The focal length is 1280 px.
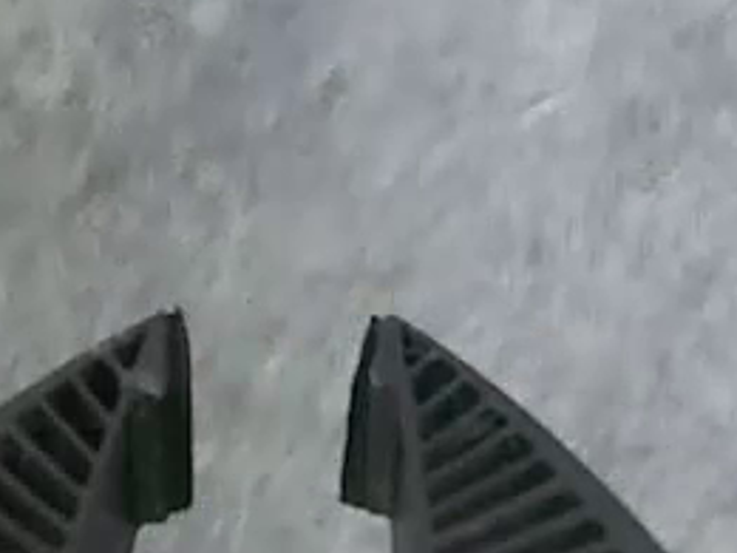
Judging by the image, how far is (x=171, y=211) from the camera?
0.678 ft

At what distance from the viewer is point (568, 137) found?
213mm

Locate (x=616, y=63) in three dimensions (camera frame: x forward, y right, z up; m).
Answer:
(0.215, 0.041, 0.035)

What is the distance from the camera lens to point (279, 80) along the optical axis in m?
0.210

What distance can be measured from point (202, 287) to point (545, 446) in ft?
0.334

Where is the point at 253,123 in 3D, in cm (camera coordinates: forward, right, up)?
(20.9, -1.9, 2.5)

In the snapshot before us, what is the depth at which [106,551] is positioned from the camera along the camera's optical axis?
110mm

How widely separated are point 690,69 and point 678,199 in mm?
22

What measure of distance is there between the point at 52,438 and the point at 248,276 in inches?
3.71

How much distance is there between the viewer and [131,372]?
123 millimetres

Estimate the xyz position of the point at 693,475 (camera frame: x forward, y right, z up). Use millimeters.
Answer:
(209, 50, -30)

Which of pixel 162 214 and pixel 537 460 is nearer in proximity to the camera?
pixel 537 460

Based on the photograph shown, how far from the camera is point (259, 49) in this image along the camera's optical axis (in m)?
0.211

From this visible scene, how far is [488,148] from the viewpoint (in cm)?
21.2

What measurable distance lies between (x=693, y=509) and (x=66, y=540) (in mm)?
131

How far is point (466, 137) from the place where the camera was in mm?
212

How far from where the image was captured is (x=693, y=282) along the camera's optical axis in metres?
0.212

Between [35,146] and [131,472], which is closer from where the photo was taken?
[131,472]

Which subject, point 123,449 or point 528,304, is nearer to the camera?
point 123,449

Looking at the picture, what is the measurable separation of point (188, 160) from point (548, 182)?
59 millimetres
